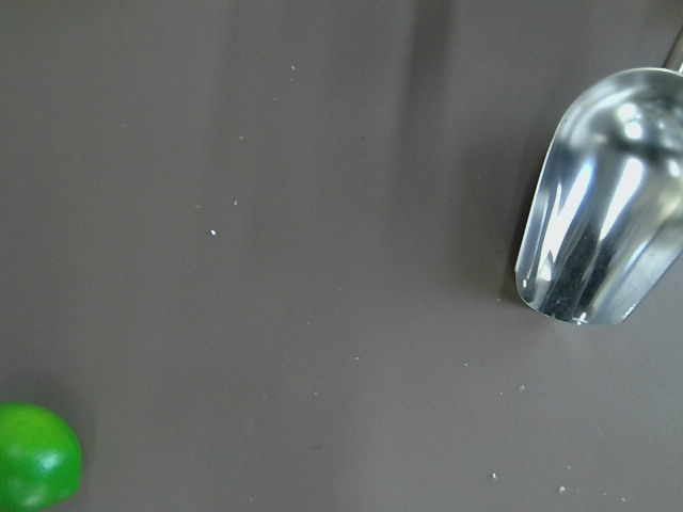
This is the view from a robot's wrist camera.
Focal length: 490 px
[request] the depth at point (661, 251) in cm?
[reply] That's 27.6 cm.
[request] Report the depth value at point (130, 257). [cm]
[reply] The camera is 31.2 cm from point (130, 257).
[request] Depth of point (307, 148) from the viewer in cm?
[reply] Its depth is about 31.5 cm.
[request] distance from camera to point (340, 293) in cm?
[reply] I'd estimate 30.6 cm.
